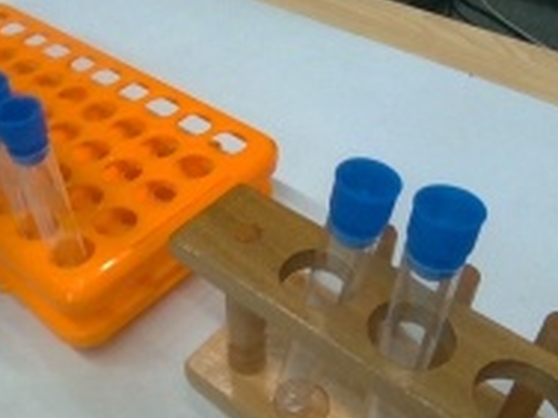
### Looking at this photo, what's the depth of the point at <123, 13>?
From the lens, the point at <123, 13> is about 49.1 cm away.

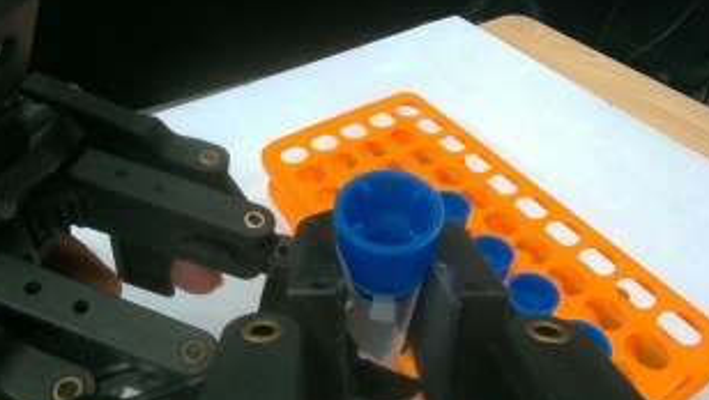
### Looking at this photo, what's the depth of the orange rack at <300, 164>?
From the lens, the orange rack at <300, 164> is about 30.9 cm away.

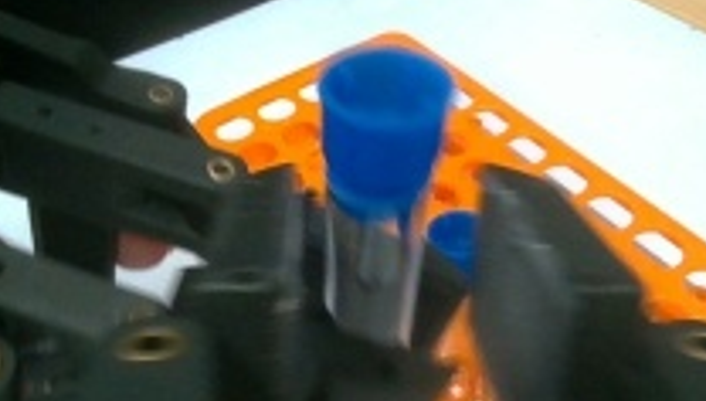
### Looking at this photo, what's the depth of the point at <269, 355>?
From the lens, the point at <269, 355> is about 7.4 cm away.

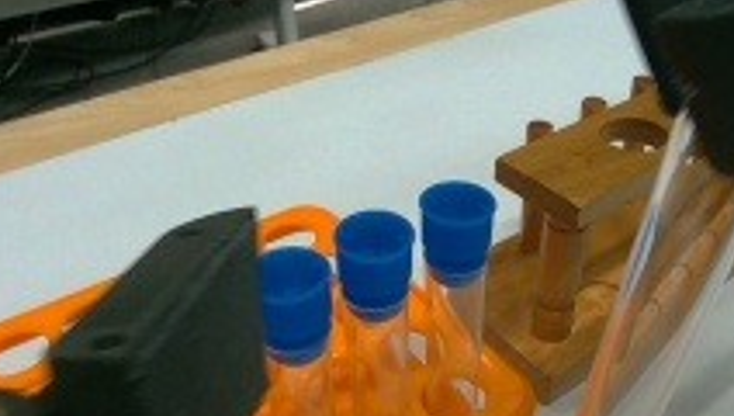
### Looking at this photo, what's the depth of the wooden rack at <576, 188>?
From the lens, the wooden rack at <576, 188> is about 21.7 cm away.

